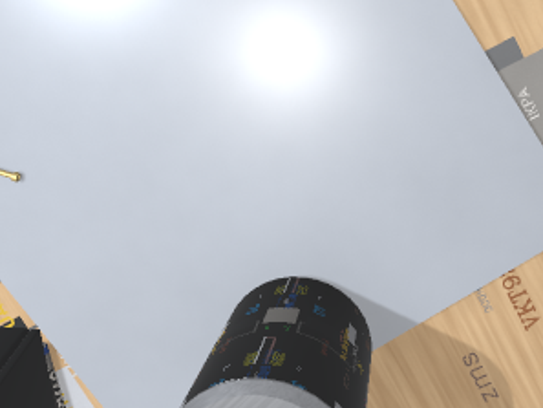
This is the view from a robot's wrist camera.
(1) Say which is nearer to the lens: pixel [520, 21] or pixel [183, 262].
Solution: pixel [520, 21]
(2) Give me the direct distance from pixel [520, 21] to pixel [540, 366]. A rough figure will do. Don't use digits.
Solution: seventeen centimetres
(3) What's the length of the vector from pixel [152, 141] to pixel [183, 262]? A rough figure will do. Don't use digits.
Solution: six centimetres
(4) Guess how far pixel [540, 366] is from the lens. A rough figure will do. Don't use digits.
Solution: thirty-six centimetres
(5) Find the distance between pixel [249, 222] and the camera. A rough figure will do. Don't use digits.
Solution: thirty-seven centimetres
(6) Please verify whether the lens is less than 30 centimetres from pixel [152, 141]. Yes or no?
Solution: no
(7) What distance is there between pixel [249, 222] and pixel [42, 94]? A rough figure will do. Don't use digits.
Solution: eleven centimetres
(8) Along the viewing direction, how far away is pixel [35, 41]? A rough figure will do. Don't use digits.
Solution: thirty-six centimetres
